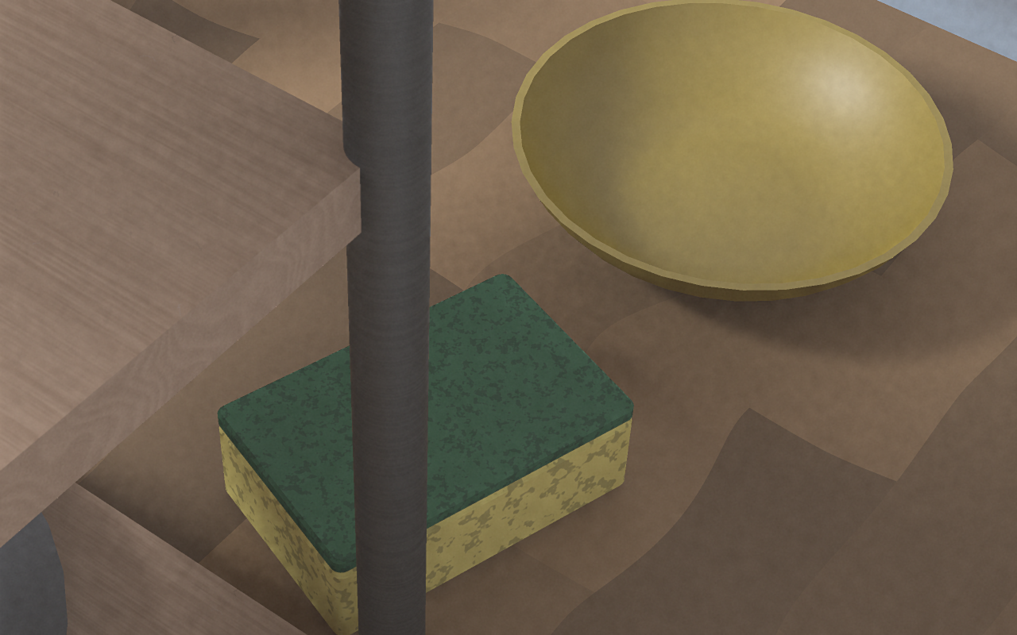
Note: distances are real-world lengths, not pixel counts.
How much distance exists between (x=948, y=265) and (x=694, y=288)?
0.369 feet

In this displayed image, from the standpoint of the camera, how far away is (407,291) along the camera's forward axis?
40.7cm

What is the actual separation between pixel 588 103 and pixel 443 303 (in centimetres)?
13.8

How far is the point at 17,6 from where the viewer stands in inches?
16.27

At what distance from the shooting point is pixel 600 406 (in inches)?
22.89

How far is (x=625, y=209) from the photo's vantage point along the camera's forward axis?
69.3 cm

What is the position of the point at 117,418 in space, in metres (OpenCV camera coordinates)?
(-0.071, 0.018, 0.350)

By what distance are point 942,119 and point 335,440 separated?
0.853 feet

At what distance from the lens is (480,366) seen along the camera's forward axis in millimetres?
591

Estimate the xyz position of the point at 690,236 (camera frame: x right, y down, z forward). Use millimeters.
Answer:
(65, -29, 684)

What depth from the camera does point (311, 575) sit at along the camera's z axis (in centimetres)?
56.1

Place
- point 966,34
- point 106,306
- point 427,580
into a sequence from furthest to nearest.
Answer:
point 966,34
point 427,580
point 106,306

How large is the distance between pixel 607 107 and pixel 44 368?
403 mm

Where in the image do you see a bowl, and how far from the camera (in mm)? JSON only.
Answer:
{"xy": [731, 148], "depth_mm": 718}

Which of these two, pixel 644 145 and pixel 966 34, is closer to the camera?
pixel 644 145

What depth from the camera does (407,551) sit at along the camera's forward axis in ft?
1.554

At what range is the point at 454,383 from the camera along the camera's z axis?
58.6 centimetres

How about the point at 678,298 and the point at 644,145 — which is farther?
the point at 644,145
